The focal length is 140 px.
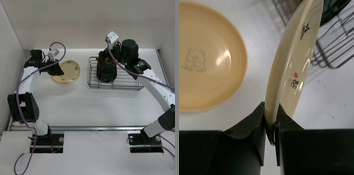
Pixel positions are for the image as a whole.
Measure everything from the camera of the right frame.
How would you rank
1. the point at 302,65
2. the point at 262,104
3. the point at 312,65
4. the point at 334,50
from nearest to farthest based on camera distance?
the point at 262,104, the point at 302,65, the point at 312,65, the point at 334,50

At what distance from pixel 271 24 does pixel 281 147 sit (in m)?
0.36

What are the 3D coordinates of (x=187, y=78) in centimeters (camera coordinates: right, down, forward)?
(-14.9, -1.6, 27.9)

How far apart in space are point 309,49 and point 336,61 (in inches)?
10.75

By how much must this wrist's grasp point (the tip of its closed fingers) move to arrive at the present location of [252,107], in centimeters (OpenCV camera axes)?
(-3.4, 2.8, 17.6)

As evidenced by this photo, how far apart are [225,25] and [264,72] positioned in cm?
12.8

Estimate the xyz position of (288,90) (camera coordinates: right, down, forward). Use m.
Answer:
(0.031, 0.004, 0.196)

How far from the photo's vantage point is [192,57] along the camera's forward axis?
284 mm

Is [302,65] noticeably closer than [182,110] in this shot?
Yes

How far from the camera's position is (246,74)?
1.060ft

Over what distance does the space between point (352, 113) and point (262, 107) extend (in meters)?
0.42

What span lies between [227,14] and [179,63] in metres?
0.14

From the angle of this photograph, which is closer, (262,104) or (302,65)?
(262,104)

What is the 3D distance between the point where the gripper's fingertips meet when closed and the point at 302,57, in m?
0.09

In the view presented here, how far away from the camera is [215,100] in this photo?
28.8 cm

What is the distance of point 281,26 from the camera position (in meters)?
0.36

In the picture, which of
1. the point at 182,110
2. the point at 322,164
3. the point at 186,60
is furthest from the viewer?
the point at 186,60

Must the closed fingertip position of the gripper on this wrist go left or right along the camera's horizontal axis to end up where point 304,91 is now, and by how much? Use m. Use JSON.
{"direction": "right", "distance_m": 0.099}

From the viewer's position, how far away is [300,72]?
0.20m

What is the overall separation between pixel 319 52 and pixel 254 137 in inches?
15.13

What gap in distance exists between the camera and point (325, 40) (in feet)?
1.32

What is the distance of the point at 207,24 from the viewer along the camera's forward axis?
292 millimetres

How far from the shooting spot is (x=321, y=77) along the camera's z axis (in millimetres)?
396

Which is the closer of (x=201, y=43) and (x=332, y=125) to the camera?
(x=201, y=43)

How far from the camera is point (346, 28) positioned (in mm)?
433

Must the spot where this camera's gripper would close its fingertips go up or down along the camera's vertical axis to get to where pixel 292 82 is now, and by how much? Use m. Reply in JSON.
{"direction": "up", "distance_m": 0.026}

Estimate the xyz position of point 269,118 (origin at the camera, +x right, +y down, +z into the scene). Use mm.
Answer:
(2, 22, 101)
